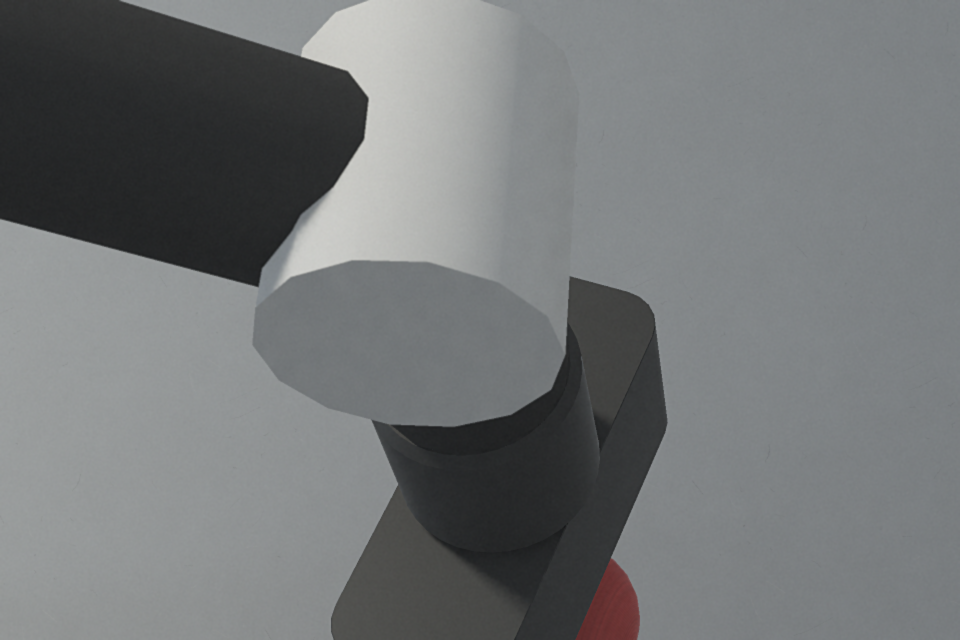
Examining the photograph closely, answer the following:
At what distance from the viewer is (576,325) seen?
51.6cm

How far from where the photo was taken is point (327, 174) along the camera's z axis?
0.35m

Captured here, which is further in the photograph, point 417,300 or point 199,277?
point 199,277

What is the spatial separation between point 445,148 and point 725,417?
1.521ft

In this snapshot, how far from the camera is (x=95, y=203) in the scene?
348 mm

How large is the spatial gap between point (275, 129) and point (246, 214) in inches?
0.79

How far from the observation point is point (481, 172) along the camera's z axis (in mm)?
355

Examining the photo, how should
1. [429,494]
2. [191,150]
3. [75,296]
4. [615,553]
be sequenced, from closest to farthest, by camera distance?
[191,150] → [429,494] → [615,553] → [75,296]

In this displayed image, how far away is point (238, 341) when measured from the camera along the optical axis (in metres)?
0.83

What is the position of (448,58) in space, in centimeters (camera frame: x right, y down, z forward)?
(-0.7, -6.1, 36.8)

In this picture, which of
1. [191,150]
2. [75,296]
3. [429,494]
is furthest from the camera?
[75,296]

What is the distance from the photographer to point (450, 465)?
431 millimetres

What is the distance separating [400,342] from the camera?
0.36 metres

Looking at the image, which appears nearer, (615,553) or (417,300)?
(417,300)

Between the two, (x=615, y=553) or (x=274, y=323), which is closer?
(x=274, y=323)

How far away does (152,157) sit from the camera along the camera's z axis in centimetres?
34.4

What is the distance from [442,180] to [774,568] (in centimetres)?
44.7

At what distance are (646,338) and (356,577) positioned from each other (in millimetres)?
120

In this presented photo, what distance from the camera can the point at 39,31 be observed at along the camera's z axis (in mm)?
339

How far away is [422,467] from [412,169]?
0.11 meters

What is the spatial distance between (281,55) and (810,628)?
1.507 feet

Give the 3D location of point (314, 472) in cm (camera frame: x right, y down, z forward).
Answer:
(-8.2, 7.6, 78.5)

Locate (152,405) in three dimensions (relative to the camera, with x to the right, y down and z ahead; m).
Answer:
(-0.168, 0.044, 0.811)
